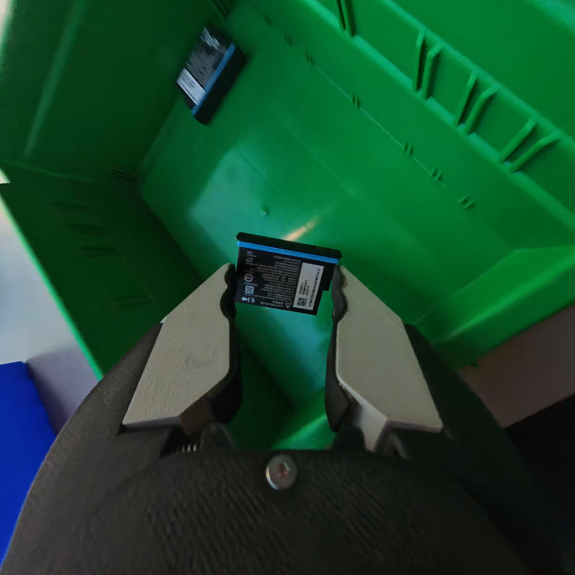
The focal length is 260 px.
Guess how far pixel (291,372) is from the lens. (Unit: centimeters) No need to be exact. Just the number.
20
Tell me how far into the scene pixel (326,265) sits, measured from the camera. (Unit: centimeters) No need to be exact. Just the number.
14
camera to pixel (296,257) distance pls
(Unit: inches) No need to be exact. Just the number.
5
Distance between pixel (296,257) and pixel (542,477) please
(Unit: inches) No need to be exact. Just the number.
11
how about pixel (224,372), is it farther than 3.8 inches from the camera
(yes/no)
no
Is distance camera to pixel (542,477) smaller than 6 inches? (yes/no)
no
